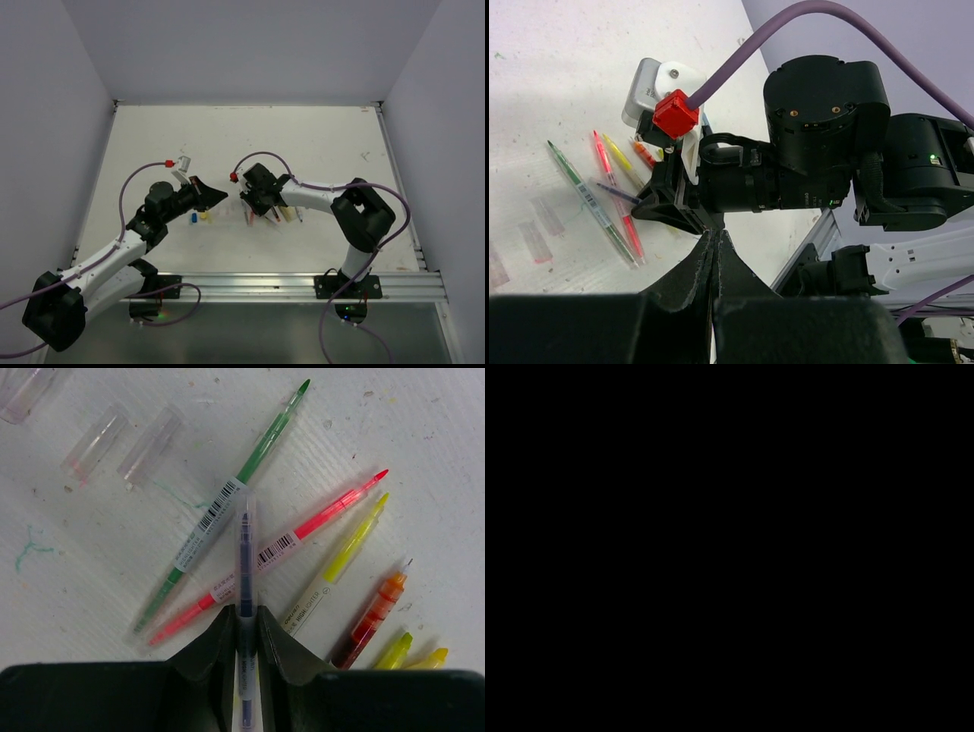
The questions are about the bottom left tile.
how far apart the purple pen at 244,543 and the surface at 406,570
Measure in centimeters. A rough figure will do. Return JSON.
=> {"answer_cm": 8}
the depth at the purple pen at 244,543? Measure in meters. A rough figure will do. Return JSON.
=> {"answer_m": 0.13}
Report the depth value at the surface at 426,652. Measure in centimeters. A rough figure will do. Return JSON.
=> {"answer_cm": 16}
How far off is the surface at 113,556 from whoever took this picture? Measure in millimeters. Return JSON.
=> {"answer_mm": 142}
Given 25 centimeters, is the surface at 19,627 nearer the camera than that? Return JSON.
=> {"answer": true}
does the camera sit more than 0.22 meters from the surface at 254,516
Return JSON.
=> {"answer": false}
